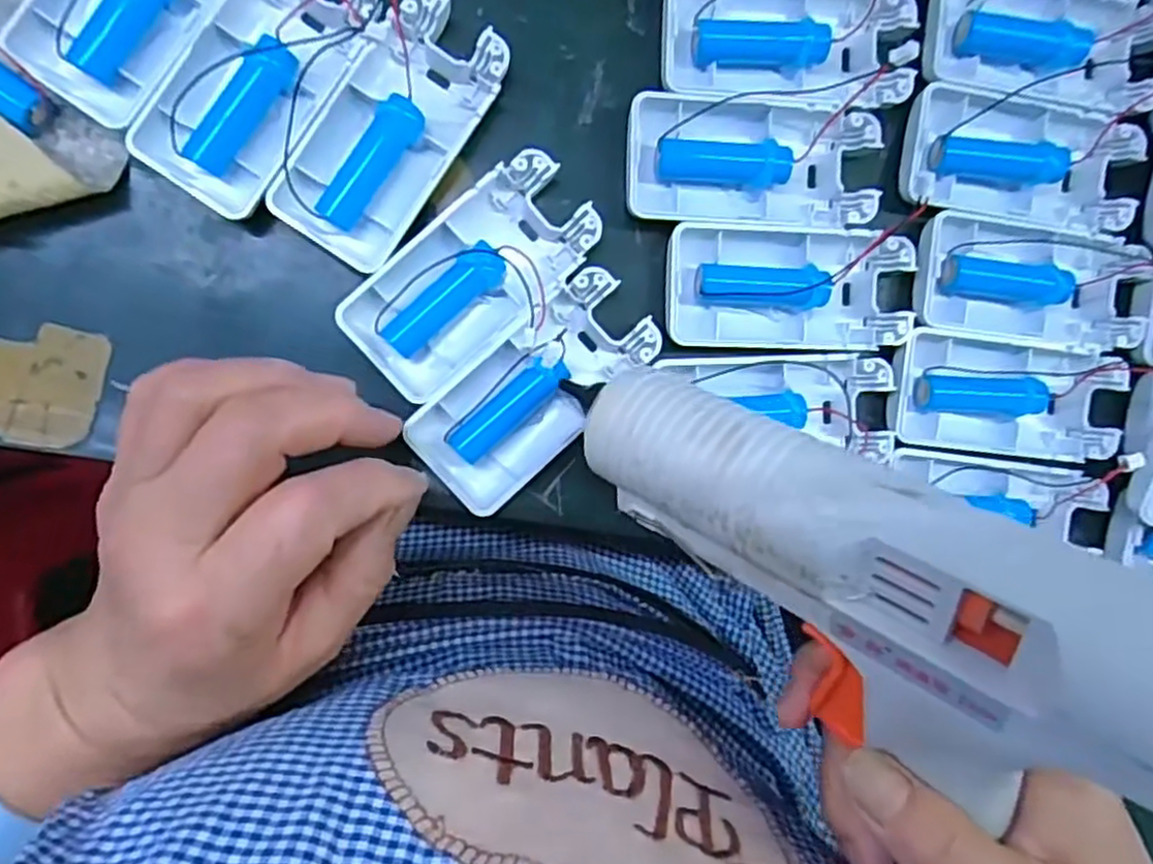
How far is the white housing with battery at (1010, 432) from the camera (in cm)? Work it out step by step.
Edge pixels: (889, 399), (1121, 429)
Real span ≈ 9.2 cm
Apparent span = √((1121 - 889)² + (429 - 399)²) = 234 px
Focal length ≈ 730 px
Distance from the camera = focal length × real span / apparent span = 730 × 9.2 / 234 = 28.7 cm
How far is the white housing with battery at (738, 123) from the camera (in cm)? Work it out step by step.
Edge pixels: (625, 179), (881, 192)
Real span ≈ 9.4 cm
Apparent span = √((881 - 625)² + (192 - 179)²) = 256 px
Distance from the camera = focal length × real span / apparent span = 730 × 9.4 / 256 = 26.8 cm
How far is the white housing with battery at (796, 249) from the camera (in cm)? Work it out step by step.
Edge pixels: (667, 263), (915, 271)
Real span ≈ 9.3 cm
Apparent span = √((915 - 667)² + (271 - 263)²) = 248 px
Distance from the camera = focal length × real span / apparent span = 730 × 9.3 / 248 = 27.4 cm
